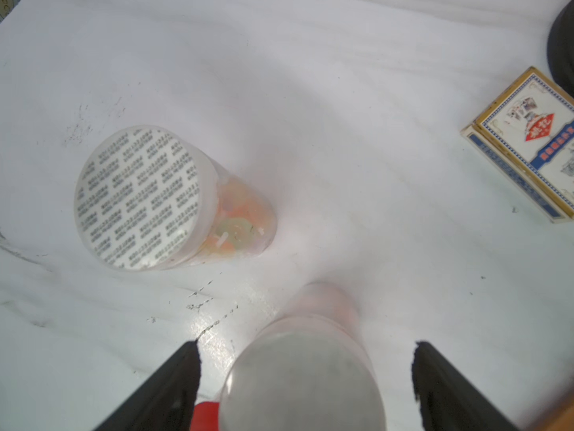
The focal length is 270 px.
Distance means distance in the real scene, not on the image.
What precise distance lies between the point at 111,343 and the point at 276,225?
6.53 inches

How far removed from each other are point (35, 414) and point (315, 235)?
0.27 meters

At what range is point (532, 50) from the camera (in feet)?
0.64

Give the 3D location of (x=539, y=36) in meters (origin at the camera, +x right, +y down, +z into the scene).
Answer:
(0.203, -0.134, 0.196)

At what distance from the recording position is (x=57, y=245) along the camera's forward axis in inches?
10.08

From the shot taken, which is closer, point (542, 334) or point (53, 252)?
point (542, 334)

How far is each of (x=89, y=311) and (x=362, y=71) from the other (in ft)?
0.99

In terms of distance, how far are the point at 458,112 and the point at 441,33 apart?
6.6cm

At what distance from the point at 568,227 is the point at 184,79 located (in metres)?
0.33

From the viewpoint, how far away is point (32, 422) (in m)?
0.24

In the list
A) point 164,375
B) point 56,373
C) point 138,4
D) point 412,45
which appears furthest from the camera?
point 138,4

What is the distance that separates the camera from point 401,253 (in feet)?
0.65

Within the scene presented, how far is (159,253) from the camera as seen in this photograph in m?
0.10

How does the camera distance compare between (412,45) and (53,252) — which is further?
(53,252)

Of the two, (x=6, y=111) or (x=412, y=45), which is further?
(x=6, y=111)

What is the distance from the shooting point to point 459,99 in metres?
0.20

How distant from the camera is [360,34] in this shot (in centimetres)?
22.5

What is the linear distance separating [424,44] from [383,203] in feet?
0.43

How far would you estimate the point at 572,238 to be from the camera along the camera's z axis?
0.17m

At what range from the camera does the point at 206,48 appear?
9.97 inches

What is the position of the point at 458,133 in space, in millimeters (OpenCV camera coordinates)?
(136, -60, 199)

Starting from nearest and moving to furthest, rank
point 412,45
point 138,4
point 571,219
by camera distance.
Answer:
point 571,219, point 412,45, point 138,4

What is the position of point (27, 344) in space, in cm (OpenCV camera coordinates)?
(-22.2, 10.4, 24.8)
